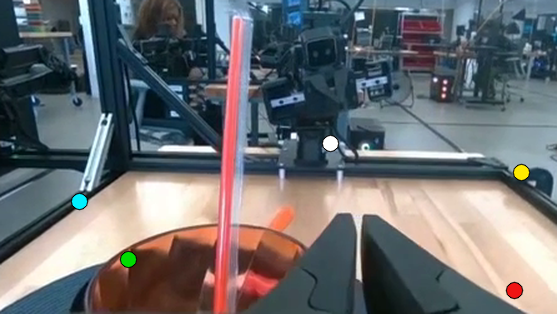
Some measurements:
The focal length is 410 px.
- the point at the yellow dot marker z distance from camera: 73 centimeters
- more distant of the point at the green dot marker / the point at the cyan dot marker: the point at the cyan dot marker
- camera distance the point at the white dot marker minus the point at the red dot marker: 35 centimeters
